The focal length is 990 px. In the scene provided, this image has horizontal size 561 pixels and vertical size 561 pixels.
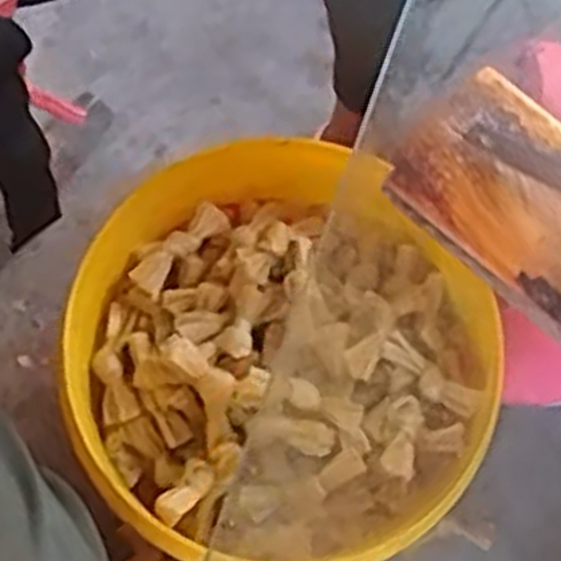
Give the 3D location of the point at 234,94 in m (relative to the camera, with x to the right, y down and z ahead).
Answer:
(-0.039, -0.162, 0.860)

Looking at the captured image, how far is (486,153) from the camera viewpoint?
34.7 cm

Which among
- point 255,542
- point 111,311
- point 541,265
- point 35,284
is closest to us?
point 541,265

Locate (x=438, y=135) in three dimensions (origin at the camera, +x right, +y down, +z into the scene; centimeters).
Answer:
(5.7, -5.2, 35.1)

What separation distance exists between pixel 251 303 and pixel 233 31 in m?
0.381

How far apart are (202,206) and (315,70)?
0.909ft

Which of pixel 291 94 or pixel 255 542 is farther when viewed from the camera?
pixel 291 94

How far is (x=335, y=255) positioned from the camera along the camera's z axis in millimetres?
663

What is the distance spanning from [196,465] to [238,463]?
25mm

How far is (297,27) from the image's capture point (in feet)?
2.893

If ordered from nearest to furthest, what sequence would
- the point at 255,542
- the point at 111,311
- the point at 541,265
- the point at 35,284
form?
the point at 541,265 → the point at 255,542 → the point at 111,311 → the point at 35,284

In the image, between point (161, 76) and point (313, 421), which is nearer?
point (313, 421)

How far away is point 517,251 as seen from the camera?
1.112ft

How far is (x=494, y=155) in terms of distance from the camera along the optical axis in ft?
1.137

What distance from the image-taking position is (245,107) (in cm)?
85.9

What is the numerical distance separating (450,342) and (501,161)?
0.949 ft

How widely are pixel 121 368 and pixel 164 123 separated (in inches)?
11.95

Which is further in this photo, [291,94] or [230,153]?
[291,94]

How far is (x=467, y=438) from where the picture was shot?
1.900 ft

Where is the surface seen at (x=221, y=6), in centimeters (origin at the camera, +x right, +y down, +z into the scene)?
(-5.4, -25.2, 90.8)

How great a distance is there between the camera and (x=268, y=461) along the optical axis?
59.1cm

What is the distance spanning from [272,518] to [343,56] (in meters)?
0.307

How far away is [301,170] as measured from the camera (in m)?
0.626
